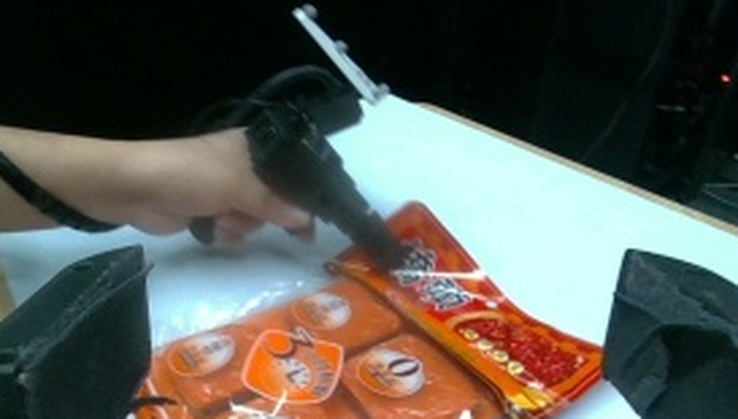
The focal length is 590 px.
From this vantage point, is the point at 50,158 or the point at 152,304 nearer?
the point at 50,158

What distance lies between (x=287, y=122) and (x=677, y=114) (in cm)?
169.6

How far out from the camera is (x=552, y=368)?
0.33 m

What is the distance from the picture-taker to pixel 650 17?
4.825 feet

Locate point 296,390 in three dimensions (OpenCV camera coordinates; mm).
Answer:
(-42, 103, 325)

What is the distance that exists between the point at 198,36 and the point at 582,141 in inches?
41.56

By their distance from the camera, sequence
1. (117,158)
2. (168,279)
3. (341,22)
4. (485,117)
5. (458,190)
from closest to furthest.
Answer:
(117,158)
(168,279)
(458,190)
(341,22)
(485,117)

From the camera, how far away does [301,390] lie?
325 millimetres

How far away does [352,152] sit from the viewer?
618 millimetres

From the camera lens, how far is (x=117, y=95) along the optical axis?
1228mm

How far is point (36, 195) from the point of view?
0.34 m

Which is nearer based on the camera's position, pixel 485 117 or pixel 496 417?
pixel 496 417

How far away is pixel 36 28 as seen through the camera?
3.577 ft

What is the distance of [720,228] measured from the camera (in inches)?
20.07

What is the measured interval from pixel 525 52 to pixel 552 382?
141.1 centimetres

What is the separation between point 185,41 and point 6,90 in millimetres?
376

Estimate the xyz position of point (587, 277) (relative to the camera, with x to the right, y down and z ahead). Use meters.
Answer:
(0.157, 0.050, 0.436)

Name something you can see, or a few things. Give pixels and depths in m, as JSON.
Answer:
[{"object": "orange bag", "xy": [301, 404], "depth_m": 0.316}]
